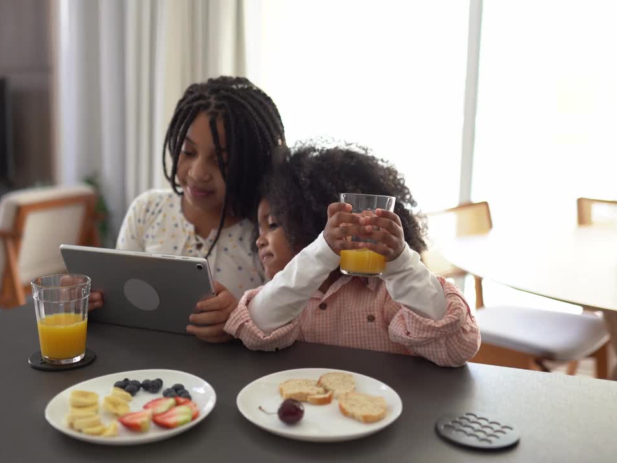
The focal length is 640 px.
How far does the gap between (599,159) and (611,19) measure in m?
0.68

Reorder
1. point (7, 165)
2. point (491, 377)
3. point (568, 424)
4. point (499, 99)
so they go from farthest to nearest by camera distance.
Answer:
point (7, 165), point (499, 99), point (491, 377), point (568, 424)

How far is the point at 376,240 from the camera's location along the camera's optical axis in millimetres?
1034

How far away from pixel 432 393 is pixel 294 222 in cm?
55

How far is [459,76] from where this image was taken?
11.4ft

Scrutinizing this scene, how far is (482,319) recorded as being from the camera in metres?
2.39

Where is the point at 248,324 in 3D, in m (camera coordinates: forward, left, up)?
(1.11, 0.10, -0.16)

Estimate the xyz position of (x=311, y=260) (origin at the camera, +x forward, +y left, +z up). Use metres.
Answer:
(1.12, 0.00, -0.05)

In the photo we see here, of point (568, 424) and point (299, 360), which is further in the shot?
point (299, 360)

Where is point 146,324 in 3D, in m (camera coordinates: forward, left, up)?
(1.20, 0.31, -0.18)

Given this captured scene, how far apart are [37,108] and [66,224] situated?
1.35m

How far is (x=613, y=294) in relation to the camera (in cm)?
161

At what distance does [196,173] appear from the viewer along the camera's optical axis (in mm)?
1614

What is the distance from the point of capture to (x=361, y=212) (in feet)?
3.47

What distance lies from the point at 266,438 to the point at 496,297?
299 centimetres

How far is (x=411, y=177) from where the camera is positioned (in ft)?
11.7

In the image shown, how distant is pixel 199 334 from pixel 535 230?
71.5 inches

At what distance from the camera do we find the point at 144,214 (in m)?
1.84

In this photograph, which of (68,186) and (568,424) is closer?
(568,424)

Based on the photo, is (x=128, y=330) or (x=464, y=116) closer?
(x=128, y=330)

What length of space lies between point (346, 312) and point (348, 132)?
236 centimetres

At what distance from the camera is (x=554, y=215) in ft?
11.3

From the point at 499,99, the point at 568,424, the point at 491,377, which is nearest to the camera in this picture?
the point at 568,424
